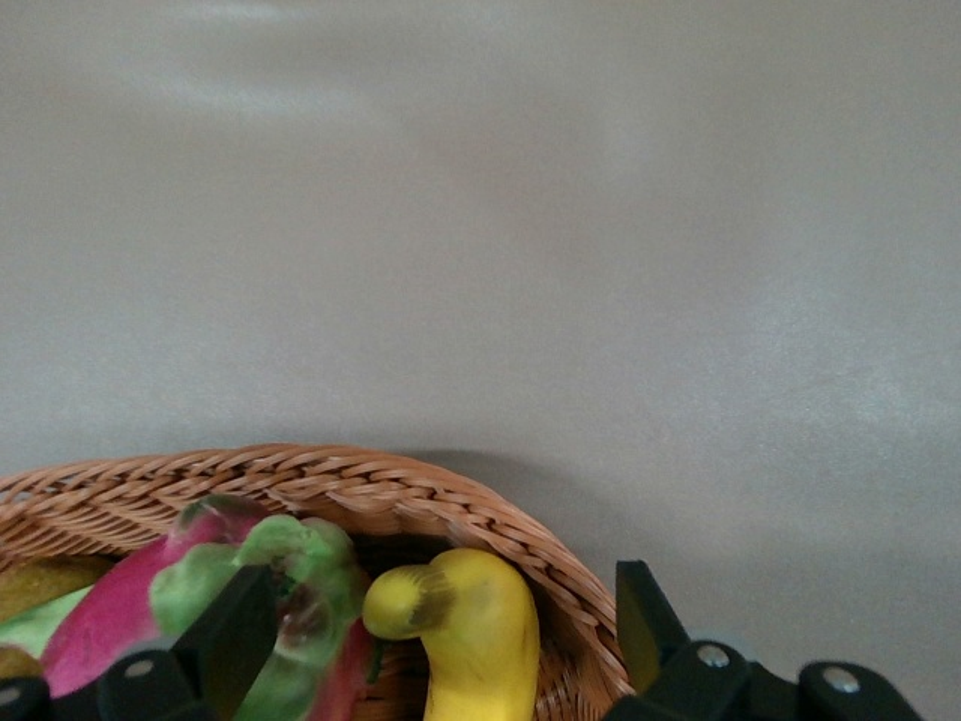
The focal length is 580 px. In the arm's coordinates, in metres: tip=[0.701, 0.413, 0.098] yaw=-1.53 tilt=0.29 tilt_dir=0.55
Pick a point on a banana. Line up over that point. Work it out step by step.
Banana: at (466, 601)
Going straight down, the gripper lands at: (462, 556)
Gap right in the image ≈ 0.002 m
Gap up in the image ≈ -0.013 m
Image right, in the arm's axes = (cos(yaw), sin(yaw)) = (cos(-1.53), sin(-1.53)) = (0.041, -0.999)
Image up, in the arm's axes = (-sin(yaw), cos(yaw)) = (0.999, 0.041)
Move = gap right · image right + gap up · image up = 0.002 · (0.041, -0.999) + (-0.013) · (0.999, 0.041) = (-0.013, -0.003) m
Goal = tip + move = (0.701, 0.413) + (-0.013, -0.003) = (0.688, 0.410) m
Distance to move = √((-0.013)² + (-0.003)²) = 0.013 m
Already lined up (within 0.02 m)? 0.013 < 0.02, so yes
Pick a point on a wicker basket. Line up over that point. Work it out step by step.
Wicker basket: at (406, 509)
Going straight down, the gripper lands at: (462, 556)
Gap right in the image ≈ -0.020 m
Gap up in the image ≈ 0.014 m
Image right, in the arm's axes = (cos(yaw), sin(yaw)) = (cos(-1.53), sin(-1.53)) = (0.041, -0.999)
Image up, in the arm's axes = (-sin(yaw), cos(yaw)) = (0.999, 0.041)
Move = gap right · image right + gap up · image up = -0.020 · (0.041, -0.999) + 0.014 · (0.999, 0.041) = (0.013, 0.021) m
Goal = tip + move = (0.701, 0.413) + (0.013, 0.021) = (0.714, 0.434) m
Distance to move = √(0.013² + 0.021²) = 0.025 m
Already lined up (within 0.02 m)? 0.025 ≥ 0.02, so no
